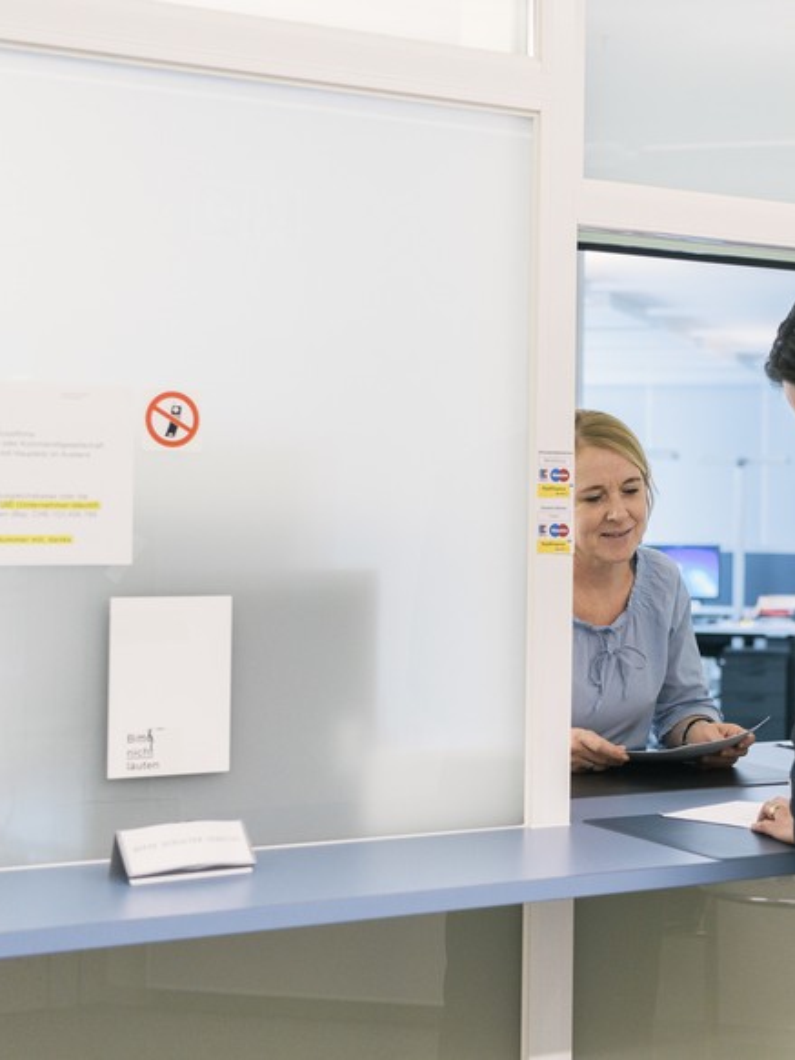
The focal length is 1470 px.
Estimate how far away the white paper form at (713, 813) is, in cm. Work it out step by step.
Endpoints: (664, 814), (760, 814)
Real span ≈ 14.5 cm
Span in pixels = 760 - 664 = 96 px
Depth = focal length · real span / span in pixels = 1470 · 14.5 / 96 = 222.0 cm
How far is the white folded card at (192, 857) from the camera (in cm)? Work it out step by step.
Endpoints: (110, 860), (252, 846)
Real span ≈ 17.7 cm
Span in pixels = √((252 - 110)² + (860 - 846)²) = 143 px
Depth = focal length · real span / span in pixels = 1470 · 17.7 / 143 = 182.0 cm
